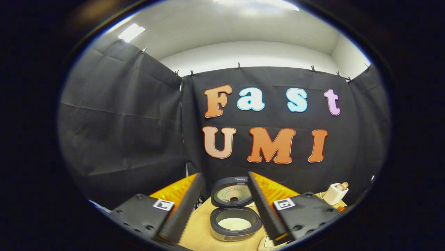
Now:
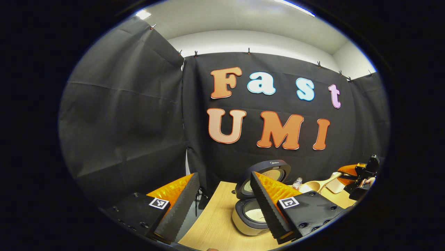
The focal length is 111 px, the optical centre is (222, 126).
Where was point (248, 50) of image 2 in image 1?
[238, 65]
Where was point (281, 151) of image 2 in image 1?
[272, 165]
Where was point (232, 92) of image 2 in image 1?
[223, 111]
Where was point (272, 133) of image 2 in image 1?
[262, 149]
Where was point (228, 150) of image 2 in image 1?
[222, 164]
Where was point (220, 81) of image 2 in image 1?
[212, 100]
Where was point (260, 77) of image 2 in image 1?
[249, 93]
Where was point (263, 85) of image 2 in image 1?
[252, 102]
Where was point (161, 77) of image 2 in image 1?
[159, 100]
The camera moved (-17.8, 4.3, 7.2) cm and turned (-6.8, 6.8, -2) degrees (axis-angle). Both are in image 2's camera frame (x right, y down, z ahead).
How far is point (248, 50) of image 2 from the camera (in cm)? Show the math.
Same point in image 1: (238, 65)
Lens distortion: too large to triangulate
Depth ≈ 86.0 cm
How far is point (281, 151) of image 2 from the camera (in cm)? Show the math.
Same point in image 1: (272, 165)
Lens distortion: too large to triangulate
Depth ≈ 77.6 cm
